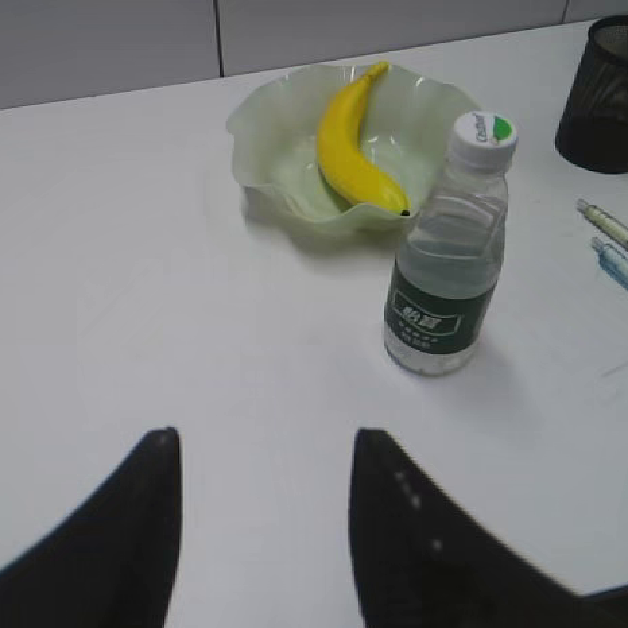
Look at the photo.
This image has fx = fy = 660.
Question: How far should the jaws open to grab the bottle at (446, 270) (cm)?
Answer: 4.9 cm.

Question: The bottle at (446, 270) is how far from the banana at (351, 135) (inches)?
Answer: 9.7 in.

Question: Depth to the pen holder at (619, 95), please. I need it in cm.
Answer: 51.4 cm.

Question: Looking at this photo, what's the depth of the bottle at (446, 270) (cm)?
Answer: 33.5 cm.

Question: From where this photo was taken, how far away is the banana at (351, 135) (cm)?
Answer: 54.9 cm.

